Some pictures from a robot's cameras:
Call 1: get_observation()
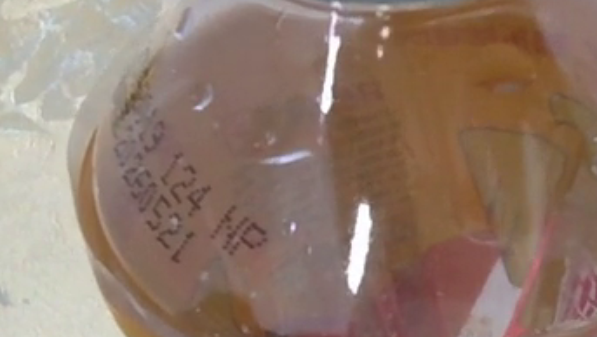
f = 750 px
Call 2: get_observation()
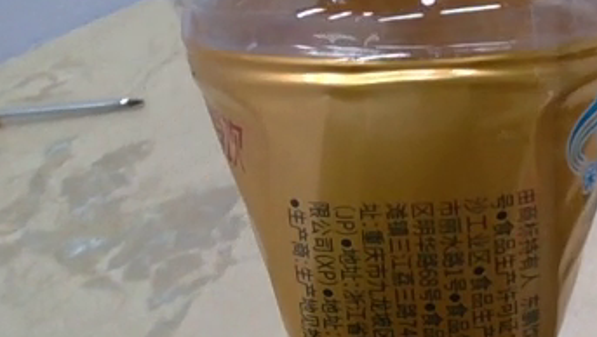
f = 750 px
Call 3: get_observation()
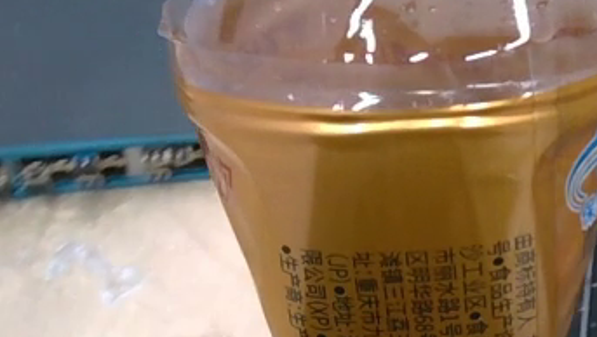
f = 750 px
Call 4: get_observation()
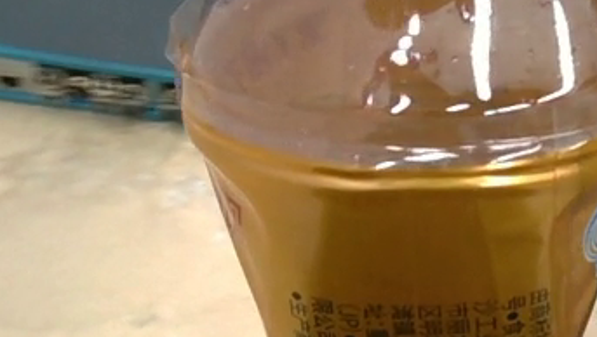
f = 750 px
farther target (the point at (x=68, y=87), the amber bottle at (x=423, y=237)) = point at (x=68, y=87)
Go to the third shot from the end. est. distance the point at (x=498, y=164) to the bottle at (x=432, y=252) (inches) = 0.5
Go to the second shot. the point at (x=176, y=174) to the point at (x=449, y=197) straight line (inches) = 16.3
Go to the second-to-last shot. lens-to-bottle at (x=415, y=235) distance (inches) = 3.0
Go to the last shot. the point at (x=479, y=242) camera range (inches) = 2.7
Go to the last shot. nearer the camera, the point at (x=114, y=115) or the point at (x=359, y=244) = point at (x=359, y=244)
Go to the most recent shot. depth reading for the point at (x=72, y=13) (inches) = 19.0
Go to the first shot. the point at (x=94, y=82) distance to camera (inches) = 14.9
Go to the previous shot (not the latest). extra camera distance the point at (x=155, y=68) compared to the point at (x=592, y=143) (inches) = 18.4
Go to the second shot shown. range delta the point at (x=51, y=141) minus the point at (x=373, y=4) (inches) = 18.1
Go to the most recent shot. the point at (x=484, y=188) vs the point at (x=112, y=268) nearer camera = point at (x=484, y=188)
